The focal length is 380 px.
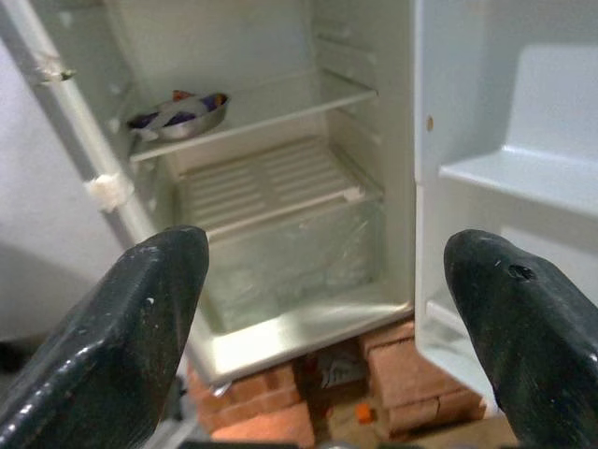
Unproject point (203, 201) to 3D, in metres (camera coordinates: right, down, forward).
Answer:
(-0.178, -0.045, 0.695)

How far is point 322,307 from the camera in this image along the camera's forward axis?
761 mm

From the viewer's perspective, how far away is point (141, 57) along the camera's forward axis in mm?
677

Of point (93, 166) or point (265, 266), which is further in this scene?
point (265, 266)

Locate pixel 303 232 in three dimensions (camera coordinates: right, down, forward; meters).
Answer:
(0.003, 0.011, 0.670)

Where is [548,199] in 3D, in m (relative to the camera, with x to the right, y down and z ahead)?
(0.226, -0.025, 0.349)

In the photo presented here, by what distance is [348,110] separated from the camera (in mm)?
718

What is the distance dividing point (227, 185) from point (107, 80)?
27.4 cm

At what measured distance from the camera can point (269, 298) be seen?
2.425 ft

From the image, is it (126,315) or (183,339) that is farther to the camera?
(183,339)

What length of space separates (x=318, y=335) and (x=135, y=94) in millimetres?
538

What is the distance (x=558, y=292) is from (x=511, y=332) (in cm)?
1.2

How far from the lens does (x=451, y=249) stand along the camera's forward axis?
0.097 metres

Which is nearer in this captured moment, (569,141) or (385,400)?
(569,141)

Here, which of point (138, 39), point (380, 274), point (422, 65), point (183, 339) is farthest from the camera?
point (380, 274)

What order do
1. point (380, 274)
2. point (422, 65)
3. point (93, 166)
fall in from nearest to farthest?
point (422, 65) → point (93, 166) → point (380, 274)

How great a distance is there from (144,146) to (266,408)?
56.1 cm

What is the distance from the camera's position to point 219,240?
2.028 feet

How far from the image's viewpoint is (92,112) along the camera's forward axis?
41.4 cm

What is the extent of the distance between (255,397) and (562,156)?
0.655 m

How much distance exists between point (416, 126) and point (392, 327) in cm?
46.9

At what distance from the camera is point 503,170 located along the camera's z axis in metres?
0.391

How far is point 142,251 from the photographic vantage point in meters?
0.077
